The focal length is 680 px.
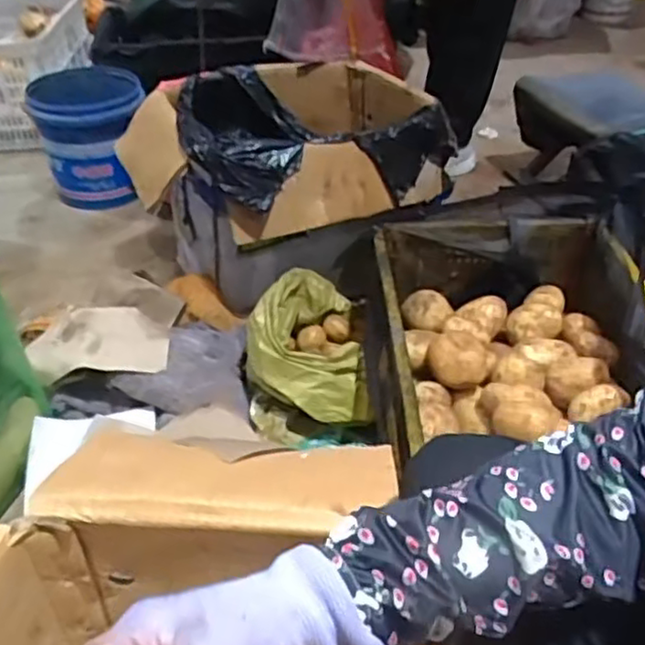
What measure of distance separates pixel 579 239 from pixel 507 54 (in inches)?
58.96

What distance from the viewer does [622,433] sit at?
0.372m

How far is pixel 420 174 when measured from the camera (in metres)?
1.170

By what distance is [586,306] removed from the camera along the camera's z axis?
118.1 centimetres

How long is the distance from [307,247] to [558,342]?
1.454 feet

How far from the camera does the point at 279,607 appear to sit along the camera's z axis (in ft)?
1.028

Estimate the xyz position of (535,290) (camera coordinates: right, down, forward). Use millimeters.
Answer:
(361, -53, 1154)

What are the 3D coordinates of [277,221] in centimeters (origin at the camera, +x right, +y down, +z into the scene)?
(-7.0, -15.7, 105.9)

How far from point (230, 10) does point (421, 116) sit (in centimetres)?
122.5

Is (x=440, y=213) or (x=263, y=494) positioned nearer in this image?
(x=263, y=494)

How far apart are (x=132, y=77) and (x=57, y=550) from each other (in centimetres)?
132.2

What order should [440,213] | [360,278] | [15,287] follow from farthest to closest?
1. [15,287]
2. [360,278]
3. [440,213]

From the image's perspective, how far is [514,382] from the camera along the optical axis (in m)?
0.975

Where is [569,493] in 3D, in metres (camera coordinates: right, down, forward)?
(0.129, 0.090, 0.357)

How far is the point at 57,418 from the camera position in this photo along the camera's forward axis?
101.0 cm

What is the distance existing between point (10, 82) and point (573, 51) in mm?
1787

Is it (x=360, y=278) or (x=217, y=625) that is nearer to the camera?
(x=217, y=625)

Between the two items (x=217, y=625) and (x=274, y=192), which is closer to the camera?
(x=217, y=625)

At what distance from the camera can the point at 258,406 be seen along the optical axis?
1018 millimetres

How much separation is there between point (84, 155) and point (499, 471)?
4.555 feet

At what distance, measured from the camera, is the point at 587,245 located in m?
1.143

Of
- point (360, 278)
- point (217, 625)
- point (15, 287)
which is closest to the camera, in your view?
point (217, 625)

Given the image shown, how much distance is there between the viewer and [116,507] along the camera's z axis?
0.513 m
